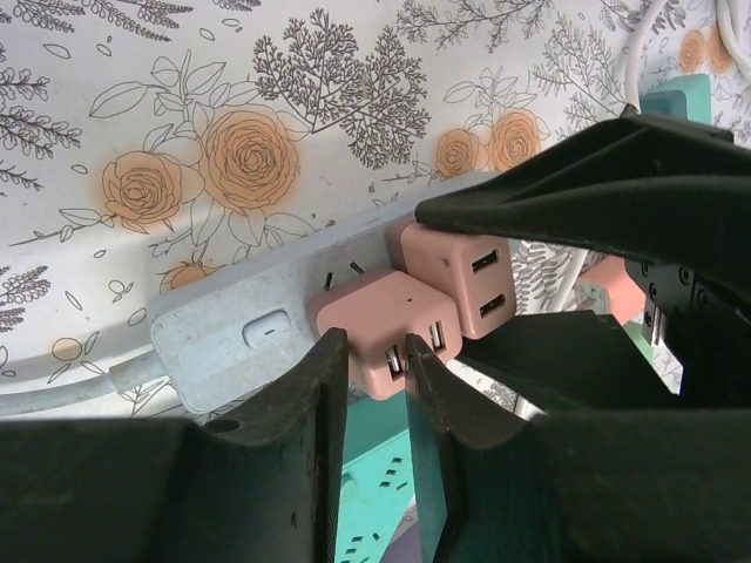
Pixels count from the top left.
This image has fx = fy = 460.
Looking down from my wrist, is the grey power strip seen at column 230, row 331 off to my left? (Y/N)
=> Y
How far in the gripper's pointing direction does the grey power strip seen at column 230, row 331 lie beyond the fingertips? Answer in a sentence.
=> Looking down the gripper's axis, the fingertips are behind the grey power strip seen at column 230, row 331 by 0.5 in.
